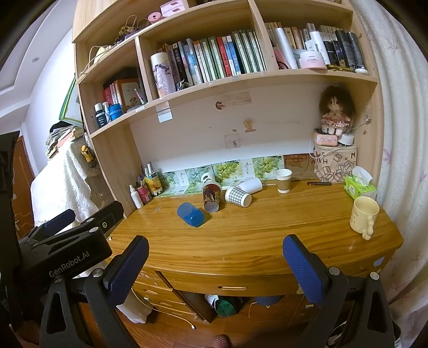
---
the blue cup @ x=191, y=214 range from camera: 0.57 m.
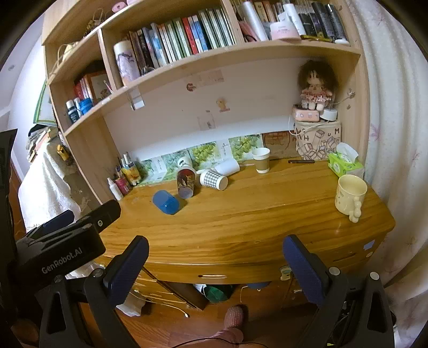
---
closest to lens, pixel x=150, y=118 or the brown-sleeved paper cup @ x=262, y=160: The brown-sleeved paper cup @ x=262, y=160.
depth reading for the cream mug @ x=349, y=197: 0.32 m.
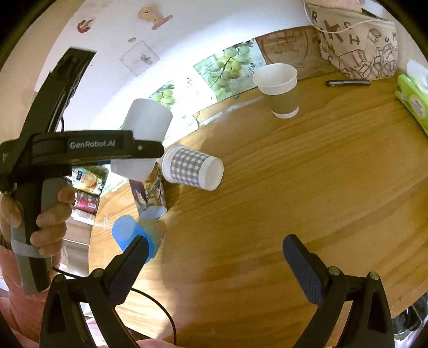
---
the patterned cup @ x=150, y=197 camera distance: 0.28 m.
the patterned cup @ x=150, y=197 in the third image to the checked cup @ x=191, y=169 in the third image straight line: 0.10 m.
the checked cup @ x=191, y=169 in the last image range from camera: 0.24 m.
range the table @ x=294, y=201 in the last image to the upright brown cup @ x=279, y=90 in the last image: 0.16 m.
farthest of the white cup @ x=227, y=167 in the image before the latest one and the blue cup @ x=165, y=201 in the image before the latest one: The white cup.
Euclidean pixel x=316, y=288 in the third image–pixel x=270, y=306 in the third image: 0.15 m.
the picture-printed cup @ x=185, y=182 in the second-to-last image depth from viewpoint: 0.60 m.
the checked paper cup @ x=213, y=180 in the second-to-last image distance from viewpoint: 0.58 m.
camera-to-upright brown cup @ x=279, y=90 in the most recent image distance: 0.20 m.
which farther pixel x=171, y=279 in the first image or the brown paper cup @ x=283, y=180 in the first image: The brown paper cup @ x=283, y=180 in the first image.
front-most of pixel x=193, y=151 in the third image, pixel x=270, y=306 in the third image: Pixel x=270, y=306 in the third image.
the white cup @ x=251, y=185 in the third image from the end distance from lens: 0.67 m.
